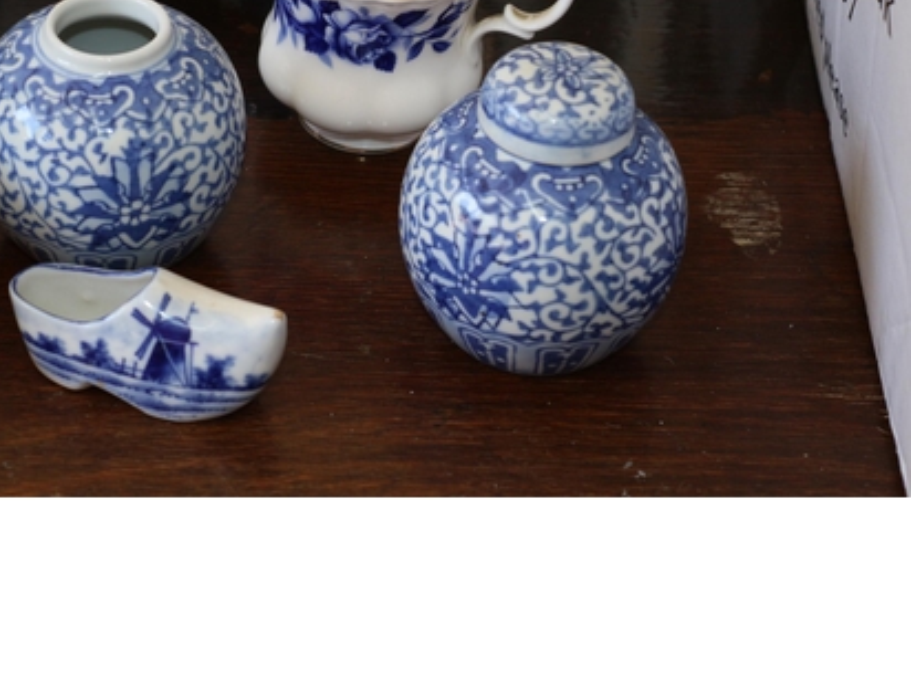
> Along the viewing direction, how far away is the ginger jar lid near (x=558, y=104)?
(1) 738 millimeters
(2) 1621 millimeters
(1)
> Distance, the blue and white ginger jar near (x=542, y=215) to the ginger jar lid near (x=558, y=104)?
(1) 52 millimeters
(2) 84 millimeters
(3) 20 millimeters
(4) 32 millimeters
(4)
> What's the 3D distance point (x=558, y=447) to point (x=522, y=217)?
(1) 76 millimeters
(2) 668 millimeters
(3) 157 millimeters
(4) 324 millimeters
(1)
> Please compute the straight-line distance between point (x=901, y=116) and point (x=304, y=246).
(1) 194 millimeters
(2) 111 millimeters
(1)
> distance camera the blue and white ginger jar near (x=542, y=215)
(1) 3339 millimeters
(2) 740 millimeters
(3) 2021 millimeters
(4) 1223 millimeters
(2)
> How far does point (x=901, y=116) lie from the point of view of this shot?
(1) 146 millimeters
(2) 783 millimeters
(3) 447 millimeters
(4) 256 millimeters
(2)
> please estimate depth for point (x=304, y=246)
(1) 540 millimeters
(2) 831 millimeters
(2)
